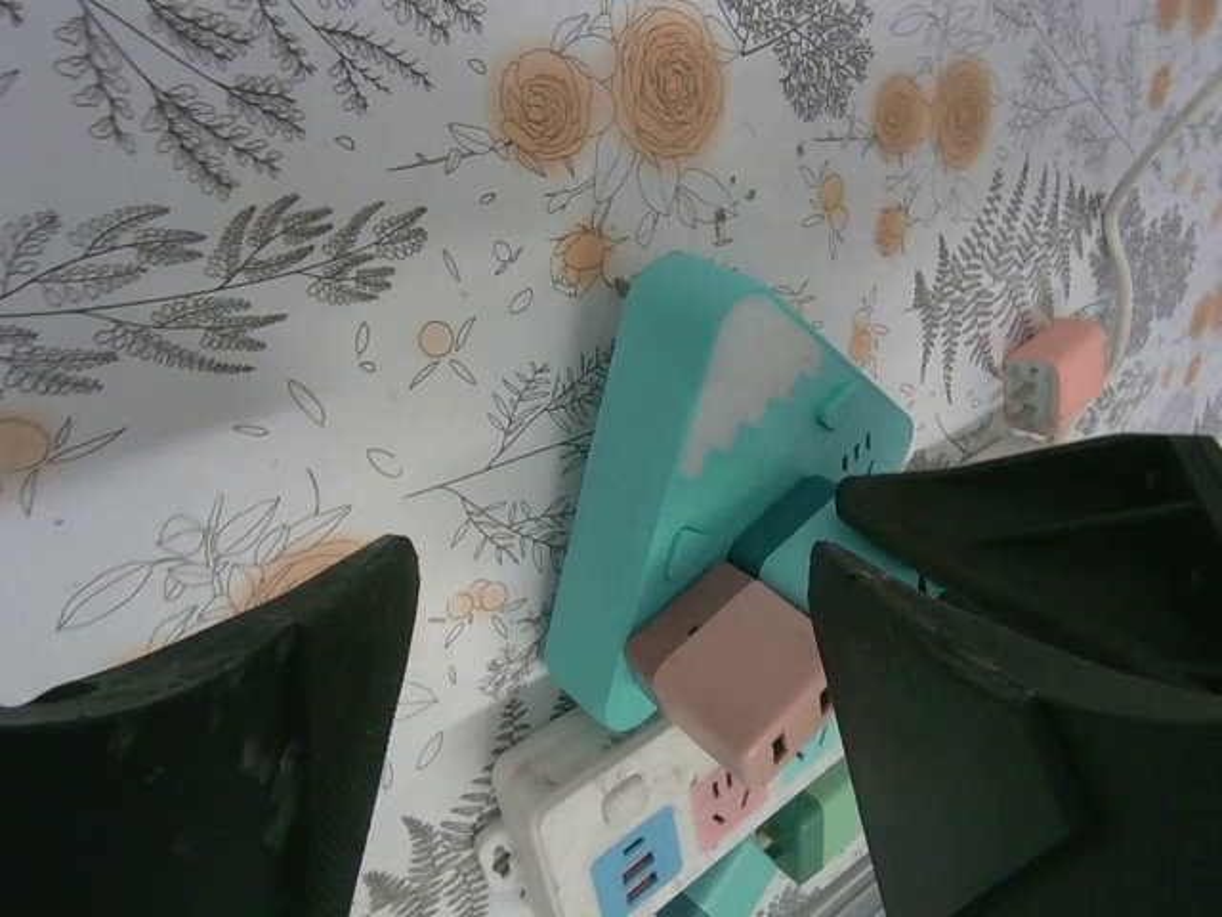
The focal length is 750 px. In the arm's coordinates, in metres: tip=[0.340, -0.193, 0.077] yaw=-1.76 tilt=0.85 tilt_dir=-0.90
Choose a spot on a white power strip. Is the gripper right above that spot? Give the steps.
White power strip: at (613, 820)
Spot straight below the gripper: (462, 476)
Error right in the picture ≈ 0.031 m
Error up in the picture ≈ -0.110 m
Picture right, in the arm's axes = (cos(yaw), sin(yaw)) = (cos(-1.76), sin(-1.76)) = (-0.188, -0.982)
Picture up, in the arm's axes = (-sin(yaw), cos(yaw)) = (0.982, -0.188)
Move = error right * picture right + error up * picture up = 0.031 * (-0.188, -0.982) + (-0.110) * (0.982, -0.188) = (-0.114, -0.010) m
Target = tip + move = (0.340, -0.193) + (-0.114, -0.010) = (0.226, -0.203) m
Length of the move = sqrt((-0.114)^2 + (-0.010)^2) = 0.114 m
Lined up (within 0.02 m)? 0.114 >= 0.02, so no
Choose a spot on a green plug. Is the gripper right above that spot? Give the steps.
Green plug: at (816, 826)
Spot straight below the gripper: (462, 476)
Error right in the picture ≈ 0.143 m
Error up in the picture ≈ -0.175 m
Picture right, in the arm's axes = (cos(yaw), sin(yaw)) = (cos(-1.76), sin(-1.76)) = (-0.188, -0.982)
Picture up, in the arm's axes = (-sin(yaw), cos(yaw)) = (0.982, -0.188)
Move = error right * picture right + error up * picture up = 0.143 * (-0.188, -0.982) + (-0.175) * (0.982, -0.188) = (-0.199, -0.108) m
Target = tip + move = (0.340, -0.193) + (-0.199, -0.108) = (0.141, -0.301) m
Length of the move = sqrt((-0.199)^2 + (-0.108)^2) = 0.226 m
Lined up (within 0.02 m)? 0.226 >= 0.02, so no
